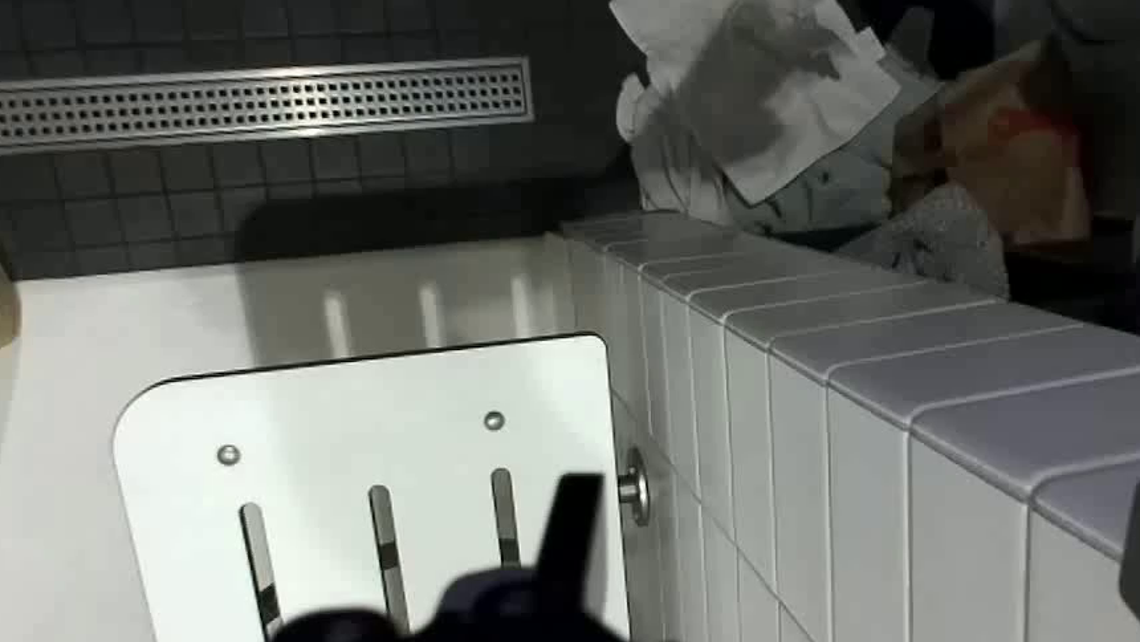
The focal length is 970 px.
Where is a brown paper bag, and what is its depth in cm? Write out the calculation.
Position in the image: (988, 141)
Edges: (893, 160), (1079, 137)
Size in pixels = √((1079 − 893)² + (160 − 137)²) = 187 px
True size ≈ 20.9 cm
Distance from the camera = focal length × true size ÷ size in pixels = 970 × 20.9 ÷ 187 = 108.4 cm
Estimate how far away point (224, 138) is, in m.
1.043
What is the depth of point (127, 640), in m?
1.155
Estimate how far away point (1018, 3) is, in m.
1.214
